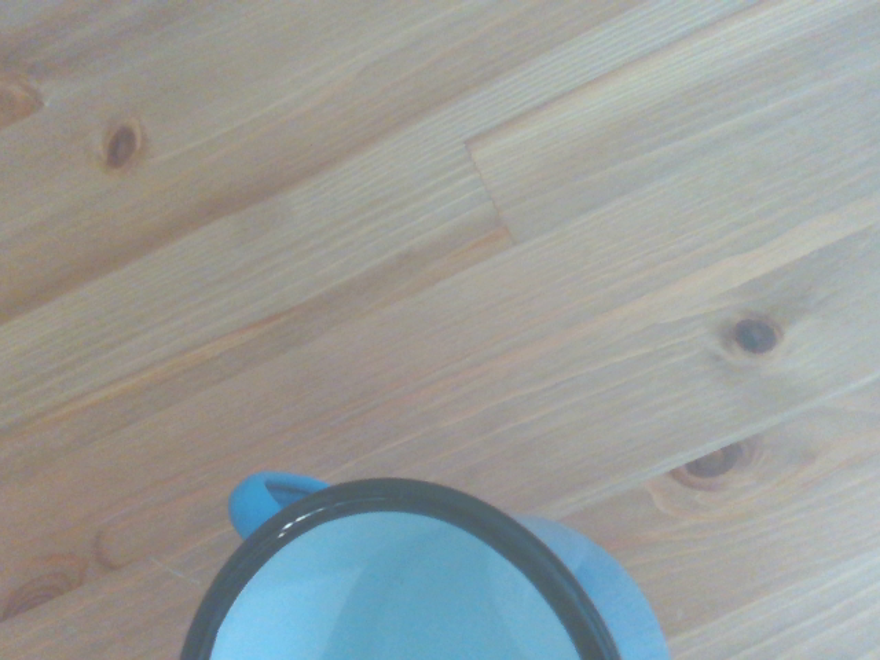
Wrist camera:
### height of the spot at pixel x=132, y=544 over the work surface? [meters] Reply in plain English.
Relative to the work surface, the height of the spot at pixel x=132, y=544 is 0.000 m.

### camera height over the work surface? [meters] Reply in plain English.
The camera is 0.282 m above the work surface.

